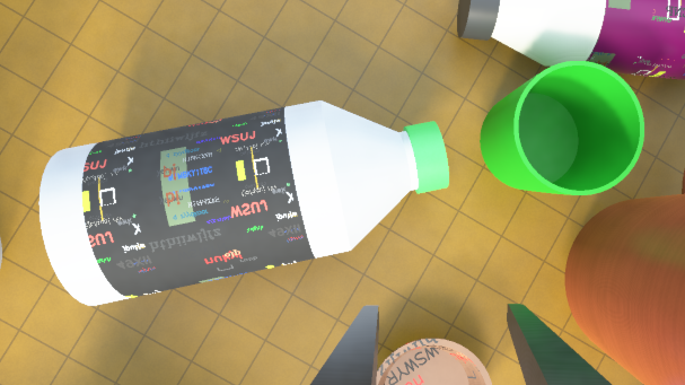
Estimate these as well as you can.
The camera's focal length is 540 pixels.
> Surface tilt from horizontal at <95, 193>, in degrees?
17°
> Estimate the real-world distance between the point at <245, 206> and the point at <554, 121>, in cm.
15.8 centimetres
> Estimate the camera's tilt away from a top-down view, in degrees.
1°
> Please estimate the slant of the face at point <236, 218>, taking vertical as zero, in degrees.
74°
